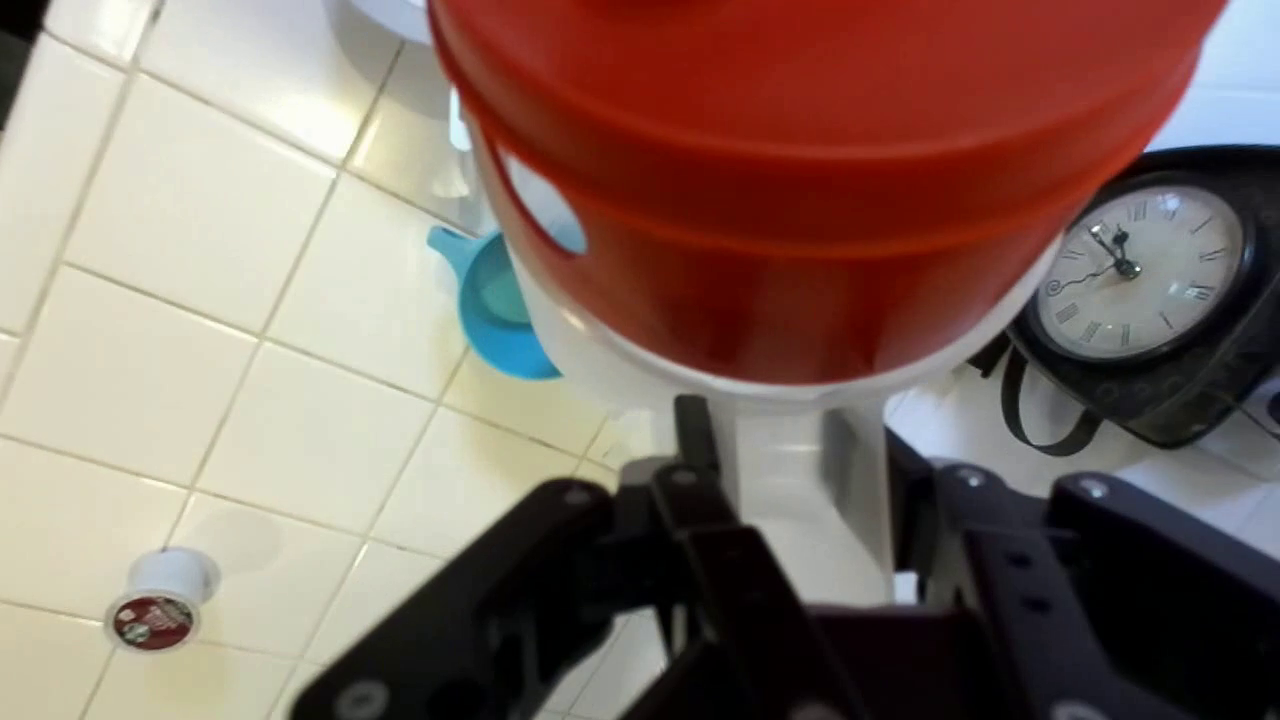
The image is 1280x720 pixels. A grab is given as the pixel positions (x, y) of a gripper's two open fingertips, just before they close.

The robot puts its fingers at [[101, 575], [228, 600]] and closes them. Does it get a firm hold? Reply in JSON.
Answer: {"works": true}

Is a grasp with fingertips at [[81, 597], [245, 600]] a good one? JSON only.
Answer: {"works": true}

